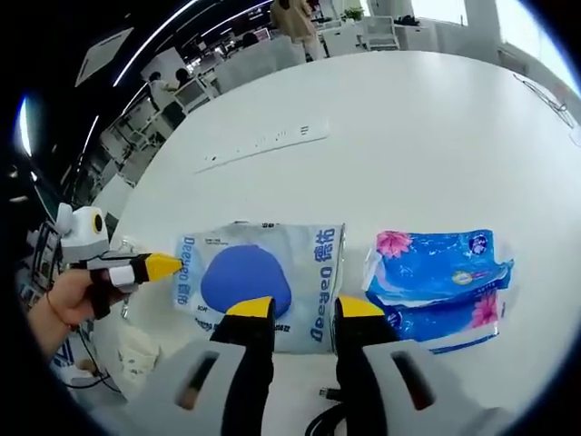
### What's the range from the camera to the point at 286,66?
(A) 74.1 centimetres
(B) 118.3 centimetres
A

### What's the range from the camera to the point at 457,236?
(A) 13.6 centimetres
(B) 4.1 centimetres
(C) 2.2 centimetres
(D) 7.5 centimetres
A

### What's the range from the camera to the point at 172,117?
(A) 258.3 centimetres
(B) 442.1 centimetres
A

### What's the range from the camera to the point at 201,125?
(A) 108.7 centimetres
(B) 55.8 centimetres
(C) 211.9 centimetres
B

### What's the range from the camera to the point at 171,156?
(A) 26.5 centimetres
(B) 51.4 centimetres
B

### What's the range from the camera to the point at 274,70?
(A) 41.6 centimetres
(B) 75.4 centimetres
B

